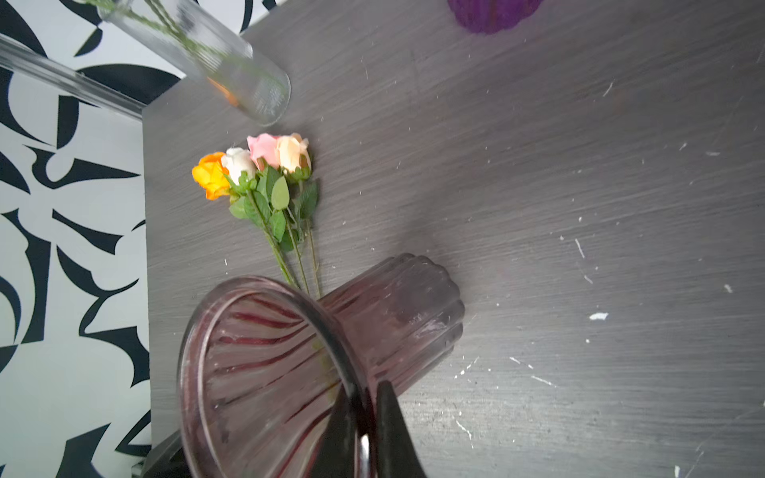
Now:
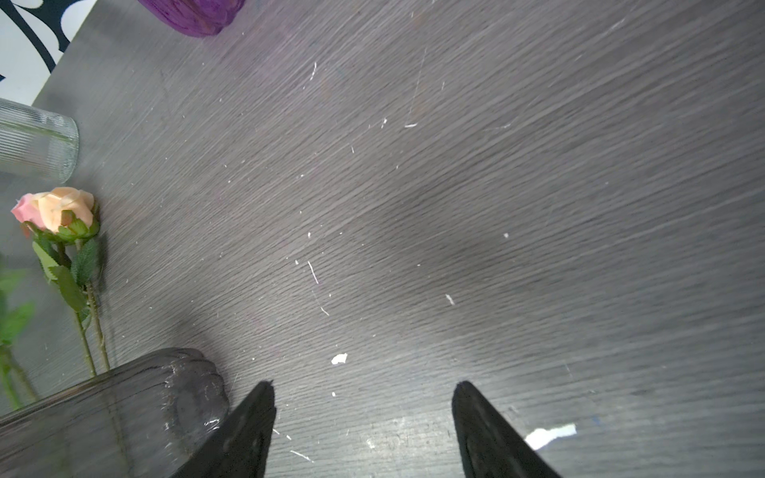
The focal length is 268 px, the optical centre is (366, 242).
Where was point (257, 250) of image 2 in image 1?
[516, 221]
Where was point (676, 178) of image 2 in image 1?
out of view
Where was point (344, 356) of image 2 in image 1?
[605, 315]
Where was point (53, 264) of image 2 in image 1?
[286, 197]
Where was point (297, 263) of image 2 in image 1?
[562, 238]
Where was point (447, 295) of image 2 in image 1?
[726, 285]
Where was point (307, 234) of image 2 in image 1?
[578, 218]
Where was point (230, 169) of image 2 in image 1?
[492, 151]
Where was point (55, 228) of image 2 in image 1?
[292, 168]
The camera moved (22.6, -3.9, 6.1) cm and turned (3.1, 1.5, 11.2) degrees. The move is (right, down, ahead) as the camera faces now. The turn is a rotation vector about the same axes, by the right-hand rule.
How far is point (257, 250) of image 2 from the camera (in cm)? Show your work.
Match in image 1: (516, 221)
Lens distortion: small
Without the rotation = (516, 221) rotated by (-3.1, -1.5, -11.2) degrees = (501, 208)
Parallax in x = 501 − 257 = 244 px
Pixels from centre = 501 − 366 = 135 px
Depth = (focal length × move right − pixels from centre × move ahead) / parallax = (268 × 22.6 − 135 × 6.1) / 244 = (6056.8 − 823.5) / 244 = 5233.3 / 244 = 21.4 cm
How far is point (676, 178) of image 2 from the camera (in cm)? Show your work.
Match in image 1: out of view, so can't triangulate
Depth by eye ≈ 11.2 cm
